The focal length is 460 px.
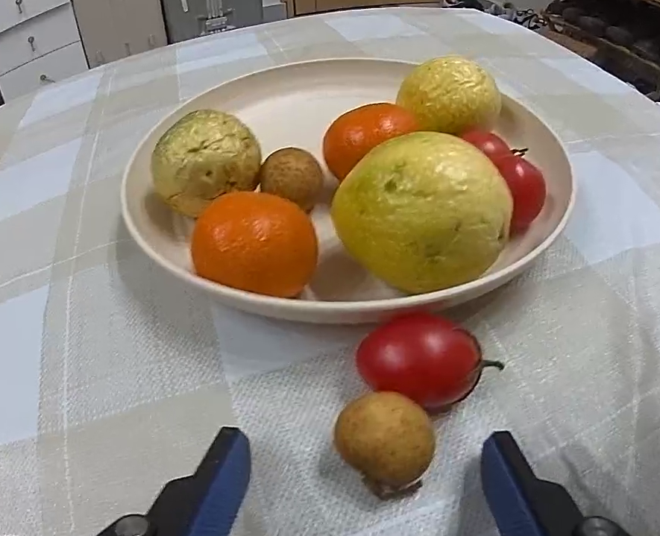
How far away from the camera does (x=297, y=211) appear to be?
0.553 feet

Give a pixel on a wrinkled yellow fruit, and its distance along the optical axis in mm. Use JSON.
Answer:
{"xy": [451, 93], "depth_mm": 225}

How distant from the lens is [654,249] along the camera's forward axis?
0.21 meters

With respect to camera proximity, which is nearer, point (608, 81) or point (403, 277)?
point (403, 277)

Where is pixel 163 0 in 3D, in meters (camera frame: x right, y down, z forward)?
(-0.661, -1.061, 1.494)

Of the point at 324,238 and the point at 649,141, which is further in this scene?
the point at 649,141

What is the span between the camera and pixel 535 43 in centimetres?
45.0

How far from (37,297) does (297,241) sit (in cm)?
15.2

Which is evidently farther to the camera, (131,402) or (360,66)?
(360,66)

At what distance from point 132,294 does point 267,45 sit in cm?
33.6

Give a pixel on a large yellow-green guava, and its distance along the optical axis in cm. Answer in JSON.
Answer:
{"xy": [421, 212], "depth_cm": 14.8}

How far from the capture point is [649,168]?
26.9cm

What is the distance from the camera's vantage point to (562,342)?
171mm

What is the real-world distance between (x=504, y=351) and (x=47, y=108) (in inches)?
18.88

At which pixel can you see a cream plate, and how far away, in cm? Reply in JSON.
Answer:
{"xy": [555, 179], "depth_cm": 21.4}

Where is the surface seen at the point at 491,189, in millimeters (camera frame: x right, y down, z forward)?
(55, -28, 150)

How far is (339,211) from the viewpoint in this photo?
0.564 feet

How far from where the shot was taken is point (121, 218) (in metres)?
0.25

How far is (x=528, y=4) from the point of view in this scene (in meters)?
2.01

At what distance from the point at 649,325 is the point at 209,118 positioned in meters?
0.23

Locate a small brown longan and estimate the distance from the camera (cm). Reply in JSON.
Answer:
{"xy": [385, 440], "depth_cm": 12.4}

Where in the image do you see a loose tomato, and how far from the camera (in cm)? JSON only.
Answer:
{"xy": [419, 359], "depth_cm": 14.2}

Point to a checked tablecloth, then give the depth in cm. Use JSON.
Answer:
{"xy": [4, 335], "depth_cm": 19.1}
